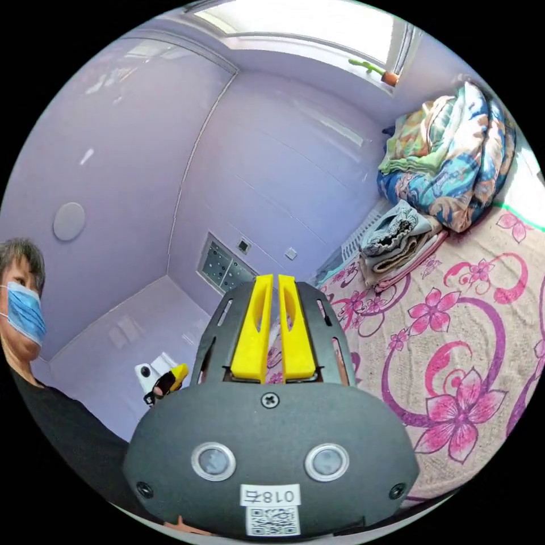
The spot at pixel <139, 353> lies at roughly 202.8 cm from the camera.
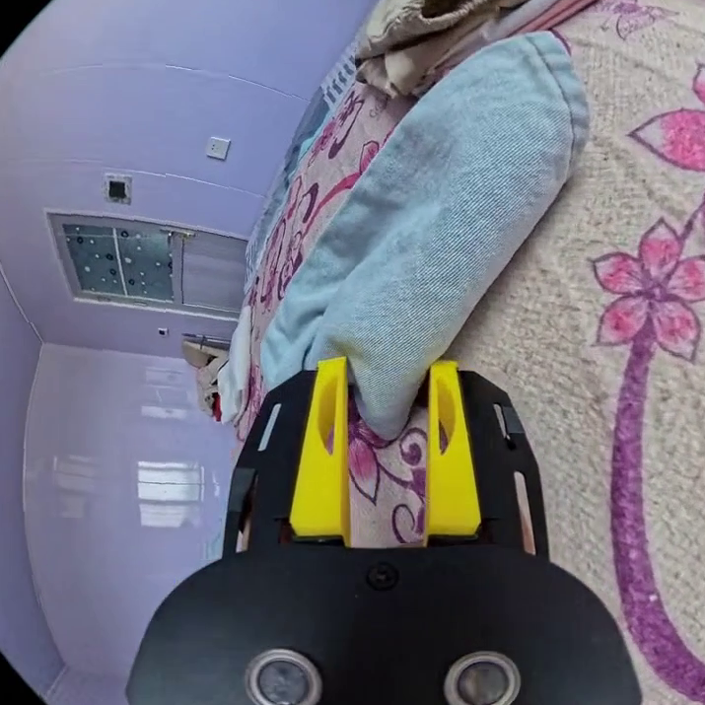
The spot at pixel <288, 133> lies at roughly 108.5 cm from the camera.
